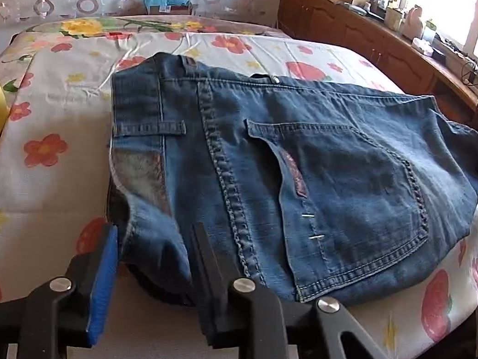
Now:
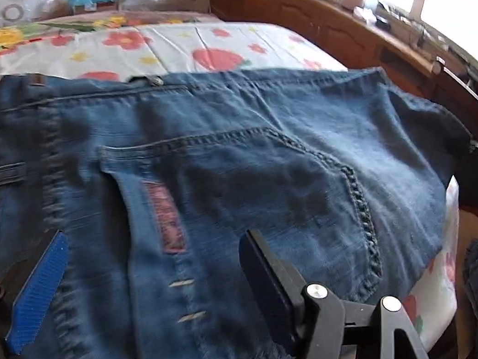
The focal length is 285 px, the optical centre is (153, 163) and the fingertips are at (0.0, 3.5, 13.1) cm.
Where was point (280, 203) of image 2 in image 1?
[363, 177]
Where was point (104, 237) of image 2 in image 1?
[259, 177]
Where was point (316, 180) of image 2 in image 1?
[385, 165]
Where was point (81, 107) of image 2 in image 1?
[227, 89]
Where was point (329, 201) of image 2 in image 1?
[394, 180]
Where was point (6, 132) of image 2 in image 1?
[167, 96]
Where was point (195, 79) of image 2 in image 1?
[299, 84]
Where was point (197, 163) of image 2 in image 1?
[309, 142]
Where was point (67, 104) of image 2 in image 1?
[216, 84]
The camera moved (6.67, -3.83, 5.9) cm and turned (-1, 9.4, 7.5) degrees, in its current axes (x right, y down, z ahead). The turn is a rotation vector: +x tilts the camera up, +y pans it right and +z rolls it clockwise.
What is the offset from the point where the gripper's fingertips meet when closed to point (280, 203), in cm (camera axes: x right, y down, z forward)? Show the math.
Same point in image 1: (363, 177)
Lens distortion: too large to triangulate
Estimated depth: about 15.8 cm
Right of the camera: about 7.7 cm
Down from the camera: about 2.4 cm
From the fingertips = (right, down, depth) - fingertips = (7.7, 2.4, 15.8) - (0.0, 3.5, 13.1) = (7.7, -1.1, 2.7) cm
Would the fingertips close on that exact spot? no
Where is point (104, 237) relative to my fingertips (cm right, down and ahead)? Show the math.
Same point in image 1: (259, 177)
Lens distortion: too large to triangulate
Estimated depth: about 13.8 cm
Right of the camera = (x - centre x) * depth / focal length = (104 - 153) * 13.8 / 285 = -2.4 cm
Down from the camera = (y - centre y) * depth / focal length = (237 - 163) * 13.8 / 285 = 3.6 cm
From the fingertips = (right, down, depth) - fingertips = (-2.4, 3.6, 13.8) - (0.0, 3.5, 13.1) = (-2.4, 0.1, 0.7) cm
Would the fingertips close on that exact spot? maybe
